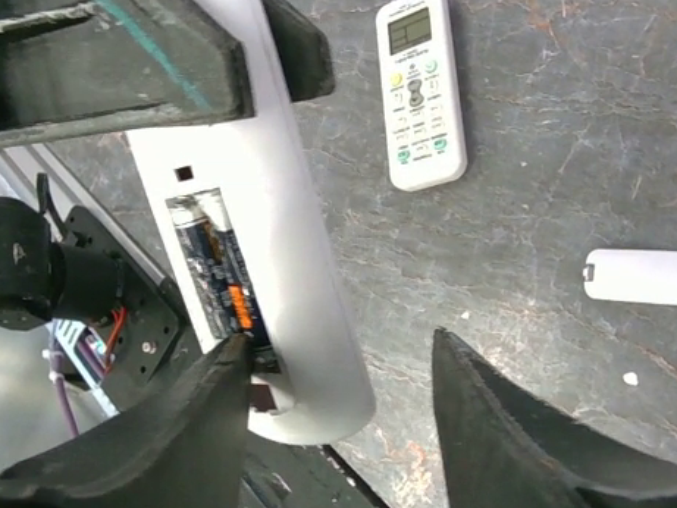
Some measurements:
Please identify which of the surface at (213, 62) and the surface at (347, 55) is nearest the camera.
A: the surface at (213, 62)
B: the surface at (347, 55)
A
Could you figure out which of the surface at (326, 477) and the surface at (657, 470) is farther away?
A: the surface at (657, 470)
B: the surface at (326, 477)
B
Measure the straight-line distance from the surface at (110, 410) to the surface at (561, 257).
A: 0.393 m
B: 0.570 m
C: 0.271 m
A
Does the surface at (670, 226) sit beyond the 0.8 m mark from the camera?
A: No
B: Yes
A
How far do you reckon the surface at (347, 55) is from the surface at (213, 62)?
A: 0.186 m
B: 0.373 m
B
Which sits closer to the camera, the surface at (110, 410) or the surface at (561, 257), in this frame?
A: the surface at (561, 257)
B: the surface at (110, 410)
A
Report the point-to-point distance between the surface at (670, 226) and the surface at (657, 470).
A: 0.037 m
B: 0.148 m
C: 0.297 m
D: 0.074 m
C
